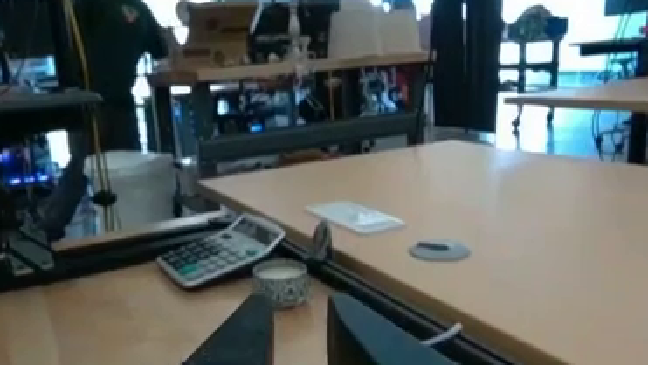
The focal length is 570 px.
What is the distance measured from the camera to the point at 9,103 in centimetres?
97.2

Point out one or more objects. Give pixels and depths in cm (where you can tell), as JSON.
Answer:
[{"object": "small round tin", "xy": [280, 282], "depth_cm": 58.0}, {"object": "person", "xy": [116, 25]}]

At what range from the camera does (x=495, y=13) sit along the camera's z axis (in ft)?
17.137

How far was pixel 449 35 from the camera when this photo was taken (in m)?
5.457

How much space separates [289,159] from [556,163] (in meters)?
1.604

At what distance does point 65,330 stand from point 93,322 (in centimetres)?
3.1

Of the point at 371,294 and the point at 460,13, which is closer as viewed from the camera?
the point at 371,294

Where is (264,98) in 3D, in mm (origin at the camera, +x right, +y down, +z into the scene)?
(-309, -421, 2874)

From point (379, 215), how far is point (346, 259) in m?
0.185

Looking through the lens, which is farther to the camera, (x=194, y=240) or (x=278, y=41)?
(x=278, y=41)

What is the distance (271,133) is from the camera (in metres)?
2.495

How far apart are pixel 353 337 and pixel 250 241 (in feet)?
2.128

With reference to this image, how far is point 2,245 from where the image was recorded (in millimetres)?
664

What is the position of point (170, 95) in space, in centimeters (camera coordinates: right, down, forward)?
(-71.8, -40.6, 258.1)

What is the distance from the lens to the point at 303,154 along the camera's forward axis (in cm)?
272.0

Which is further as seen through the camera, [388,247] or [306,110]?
[306,110]

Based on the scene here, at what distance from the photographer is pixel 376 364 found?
0.076 m

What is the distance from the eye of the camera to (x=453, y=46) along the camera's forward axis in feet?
17.922
